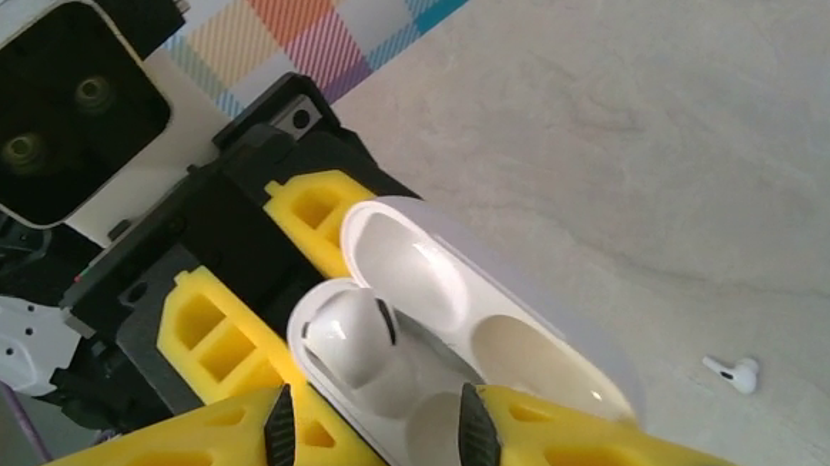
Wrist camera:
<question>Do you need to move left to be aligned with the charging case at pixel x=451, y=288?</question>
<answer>No</answer>
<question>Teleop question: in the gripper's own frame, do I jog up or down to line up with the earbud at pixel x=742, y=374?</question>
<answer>Down</answer>
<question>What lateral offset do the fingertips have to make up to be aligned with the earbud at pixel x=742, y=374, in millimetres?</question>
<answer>Right 238 mm</answer>
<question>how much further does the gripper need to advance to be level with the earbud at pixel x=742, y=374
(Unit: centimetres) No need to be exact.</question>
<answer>20 cm</answer>
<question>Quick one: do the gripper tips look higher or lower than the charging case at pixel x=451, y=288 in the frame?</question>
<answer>Lower</answer>
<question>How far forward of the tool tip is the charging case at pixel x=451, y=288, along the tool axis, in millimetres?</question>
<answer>12 mm</answer>
